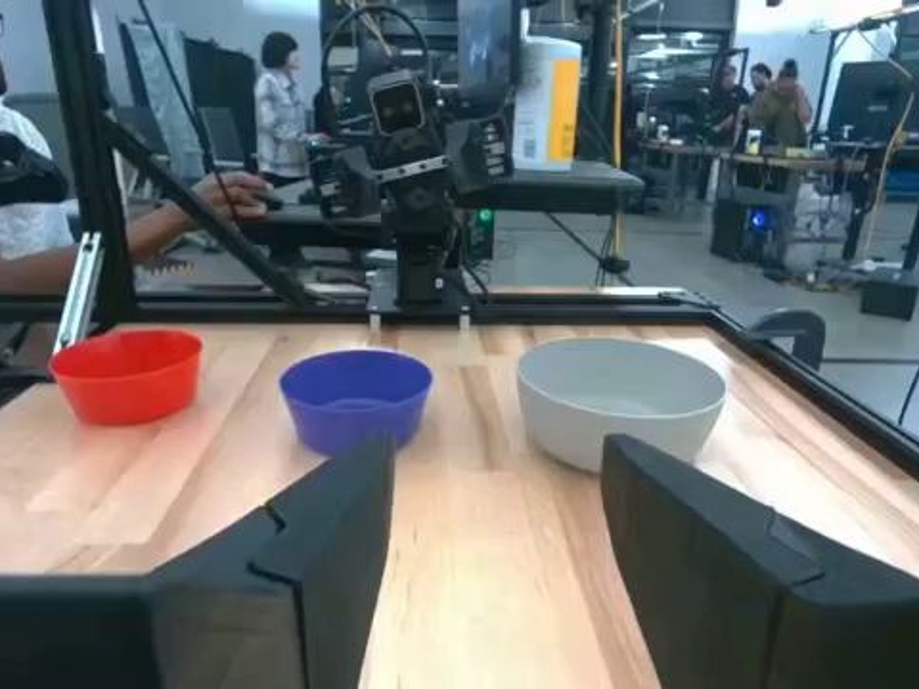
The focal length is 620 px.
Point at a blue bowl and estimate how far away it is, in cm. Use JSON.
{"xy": [353, 391], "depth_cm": 54.6}
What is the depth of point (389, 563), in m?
0.37
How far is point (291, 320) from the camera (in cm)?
75.9
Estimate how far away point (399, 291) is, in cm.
76.8
